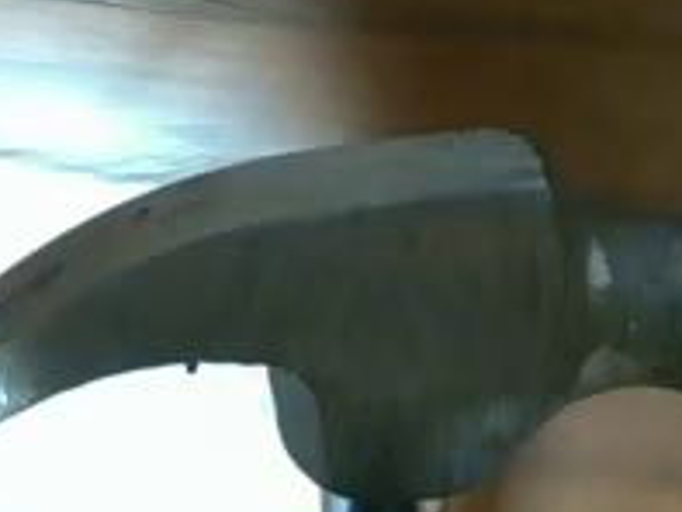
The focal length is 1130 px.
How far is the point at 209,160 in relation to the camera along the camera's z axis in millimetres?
107

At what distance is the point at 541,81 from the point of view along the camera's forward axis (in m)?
0.103

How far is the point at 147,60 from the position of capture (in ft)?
0.338

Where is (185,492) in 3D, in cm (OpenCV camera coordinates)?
(-1.7, 2.6, 12.5)

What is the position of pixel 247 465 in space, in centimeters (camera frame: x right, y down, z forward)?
(-1.0, 2.3, 12.3)

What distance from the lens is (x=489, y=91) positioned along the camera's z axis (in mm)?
103

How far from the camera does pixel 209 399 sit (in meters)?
0.119

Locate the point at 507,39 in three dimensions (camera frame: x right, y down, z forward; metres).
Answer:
(0.015, -0.020, 0.101)

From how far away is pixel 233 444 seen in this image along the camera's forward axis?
12.2 centimetres

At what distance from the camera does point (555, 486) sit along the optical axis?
0.123m

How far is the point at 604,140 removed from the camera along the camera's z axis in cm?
10.5

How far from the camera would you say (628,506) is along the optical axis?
12.4 centimetres
